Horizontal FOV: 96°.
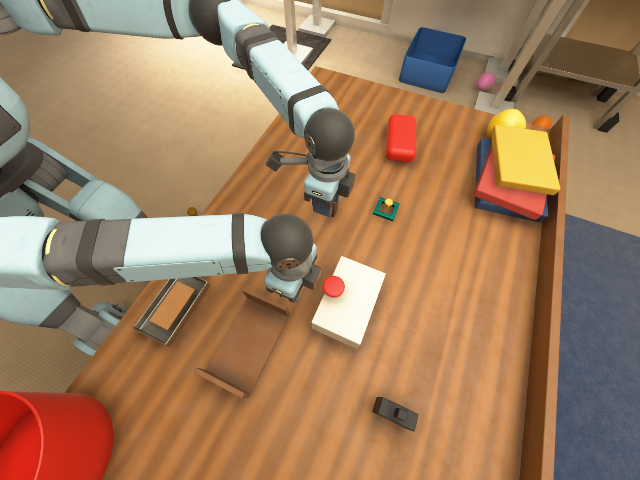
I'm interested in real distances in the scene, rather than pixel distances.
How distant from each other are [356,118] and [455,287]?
648 millimetres

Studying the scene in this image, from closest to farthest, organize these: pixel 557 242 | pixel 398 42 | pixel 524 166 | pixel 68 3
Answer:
1. pixel 68 3
2. pixel 557 242
3. pixel 524 166
4. pixel 398 42

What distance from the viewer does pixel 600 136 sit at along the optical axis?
6.643ft

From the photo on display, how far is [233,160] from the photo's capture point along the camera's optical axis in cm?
189.6

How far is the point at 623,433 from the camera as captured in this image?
1179mm

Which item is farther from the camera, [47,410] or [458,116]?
[458,116]

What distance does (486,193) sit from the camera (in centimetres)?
77.4

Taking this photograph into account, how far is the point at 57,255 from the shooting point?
319 millimetres

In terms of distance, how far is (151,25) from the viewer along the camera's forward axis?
0.564 m

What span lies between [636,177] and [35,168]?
9.831ft

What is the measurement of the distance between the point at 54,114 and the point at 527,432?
307.3cm

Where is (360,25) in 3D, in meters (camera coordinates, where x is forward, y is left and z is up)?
(2.635, -0.370, 1.957)

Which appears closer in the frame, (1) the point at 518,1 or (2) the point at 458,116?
(2) the point at 458,116

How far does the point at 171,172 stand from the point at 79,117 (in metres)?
0.940

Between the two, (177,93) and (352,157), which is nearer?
(352,157)

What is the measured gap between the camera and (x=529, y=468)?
522 millimetres

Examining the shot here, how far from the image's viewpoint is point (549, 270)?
68.8 centimetres

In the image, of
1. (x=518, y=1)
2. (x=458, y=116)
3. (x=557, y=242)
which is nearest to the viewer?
(x=557, y=242)

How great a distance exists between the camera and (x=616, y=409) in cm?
122.0

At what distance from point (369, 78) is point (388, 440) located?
2.457m

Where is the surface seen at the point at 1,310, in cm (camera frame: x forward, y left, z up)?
(74.0, 81.6, -18.1)

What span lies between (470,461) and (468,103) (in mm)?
2345

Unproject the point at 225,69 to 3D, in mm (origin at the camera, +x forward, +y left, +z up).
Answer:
(2371, 776, 1400)
